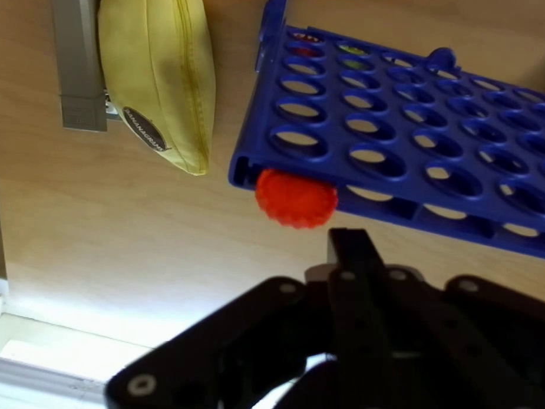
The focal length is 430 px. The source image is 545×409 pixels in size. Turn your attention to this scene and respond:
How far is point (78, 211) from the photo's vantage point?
52.1cm

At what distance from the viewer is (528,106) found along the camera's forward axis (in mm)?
287

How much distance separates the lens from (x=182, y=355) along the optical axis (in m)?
0.094

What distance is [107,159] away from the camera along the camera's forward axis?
0.473 m

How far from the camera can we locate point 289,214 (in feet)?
0.530

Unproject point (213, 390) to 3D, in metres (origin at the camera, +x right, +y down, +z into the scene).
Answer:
(-0.012, 0.038, 0.087)

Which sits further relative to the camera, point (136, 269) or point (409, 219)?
point (136, 269)

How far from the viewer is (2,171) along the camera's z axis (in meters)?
0.497

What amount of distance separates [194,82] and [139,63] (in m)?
0.048

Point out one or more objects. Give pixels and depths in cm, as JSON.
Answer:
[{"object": "yellow pouch", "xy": [157, 78], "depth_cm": 36.8}, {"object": "grey bar", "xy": [82, 60], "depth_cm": 36.5}, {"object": "upright blue grid", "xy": [399, 131], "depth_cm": 20.6}, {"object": "orange-red ridged disc", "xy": [296, 200], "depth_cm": 16.3}]

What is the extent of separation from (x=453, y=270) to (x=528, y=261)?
0.081 m

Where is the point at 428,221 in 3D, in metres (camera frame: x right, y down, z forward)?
(0.064, 0.007, 0.176)

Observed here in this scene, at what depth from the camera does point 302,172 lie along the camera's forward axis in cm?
16.6

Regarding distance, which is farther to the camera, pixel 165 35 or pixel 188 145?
pixel 188 145

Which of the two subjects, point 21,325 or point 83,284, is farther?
point 21,325

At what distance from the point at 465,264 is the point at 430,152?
0.367 m

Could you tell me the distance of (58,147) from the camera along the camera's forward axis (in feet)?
1.540

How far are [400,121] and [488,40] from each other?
21.6 centimetres
